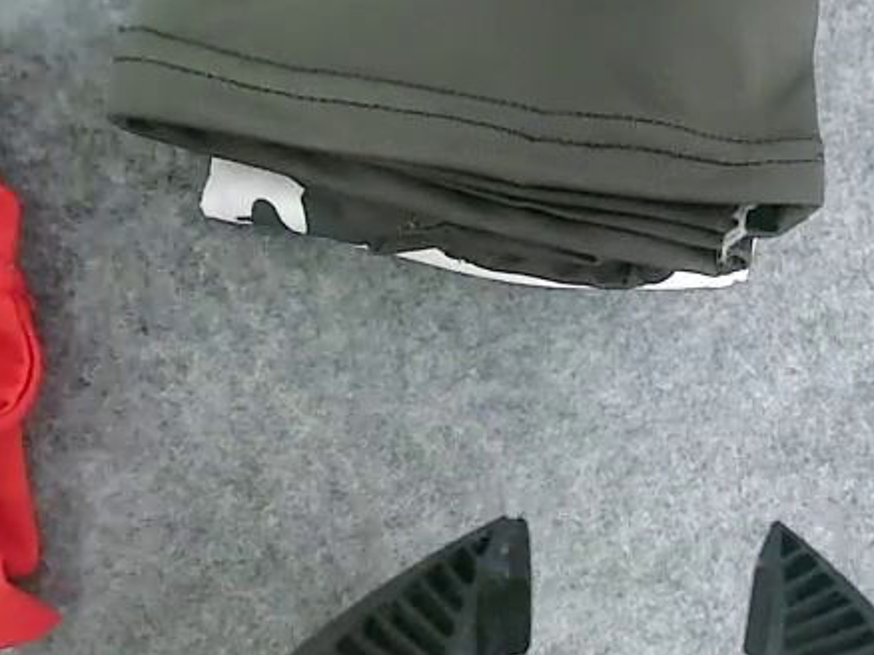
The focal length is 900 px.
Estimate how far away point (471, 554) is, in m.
0.122
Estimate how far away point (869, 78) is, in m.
0.265
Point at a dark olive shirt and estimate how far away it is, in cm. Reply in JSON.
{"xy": [495, 40], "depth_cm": 19.8}
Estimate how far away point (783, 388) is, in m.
0.267
